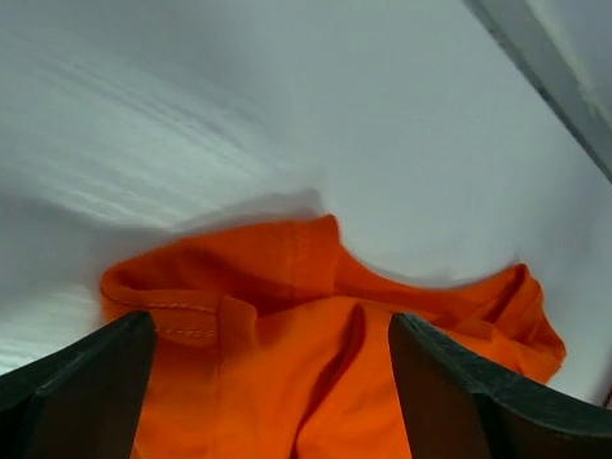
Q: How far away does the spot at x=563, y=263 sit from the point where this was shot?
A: Approximately 37 centimeters.
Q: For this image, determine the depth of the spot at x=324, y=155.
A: I'd say 19 centimeters.
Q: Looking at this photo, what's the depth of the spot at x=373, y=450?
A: 25 centimeters from the camera.
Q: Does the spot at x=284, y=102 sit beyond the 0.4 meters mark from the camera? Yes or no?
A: No
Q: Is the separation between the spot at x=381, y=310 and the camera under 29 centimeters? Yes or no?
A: Yes
